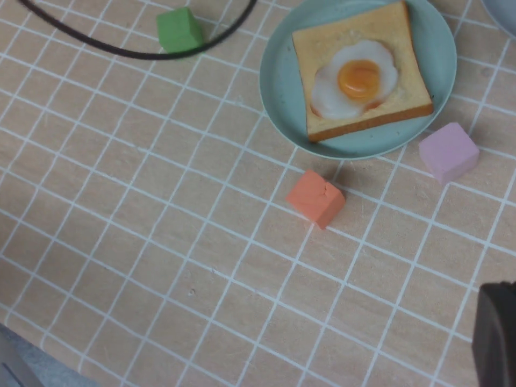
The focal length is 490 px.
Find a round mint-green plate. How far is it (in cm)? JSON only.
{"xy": [368, 143], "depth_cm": 46.1}
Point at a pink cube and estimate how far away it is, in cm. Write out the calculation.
Location: (448, 148)
Opposite edges: (428, 167), (470, 139)
Size in the image = sqrt((470 - 428)^2 + (167 - 139)^2) = 50 px
Actual size: about 4.2 cm
Distance from the camera = focal length * actual size / size in the image = 490 * 4.2 / 50 = 41.2 cm
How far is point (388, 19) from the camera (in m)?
0.467
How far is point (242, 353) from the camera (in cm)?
43.4
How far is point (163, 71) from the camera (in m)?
0.543
